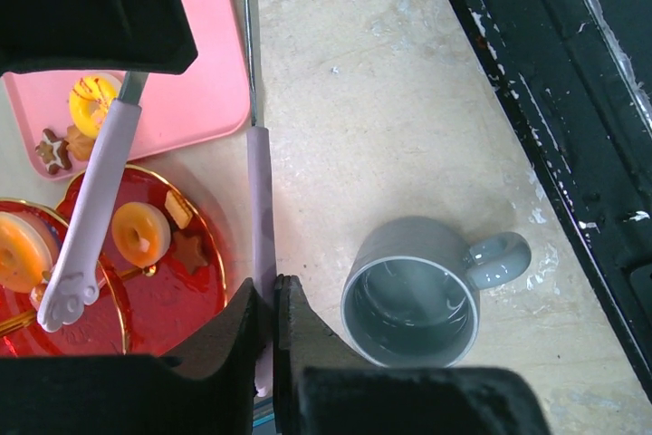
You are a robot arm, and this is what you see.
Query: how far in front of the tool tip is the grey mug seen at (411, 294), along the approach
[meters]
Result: ~0.100 meters.
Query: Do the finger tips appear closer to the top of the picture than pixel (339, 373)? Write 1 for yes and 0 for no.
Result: 1.
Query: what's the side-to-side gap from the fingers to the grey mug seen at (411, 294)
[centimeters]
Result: Right: 11.1 centimeters.
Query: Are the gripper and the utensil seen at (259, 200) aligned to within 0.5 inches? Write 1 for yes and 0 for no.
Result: 0
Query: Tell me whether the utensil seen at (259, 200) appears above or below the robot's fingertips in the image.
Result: Above.
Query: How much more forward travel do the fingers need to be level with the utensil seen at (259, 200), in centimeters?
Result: ~1.5 centimeters.
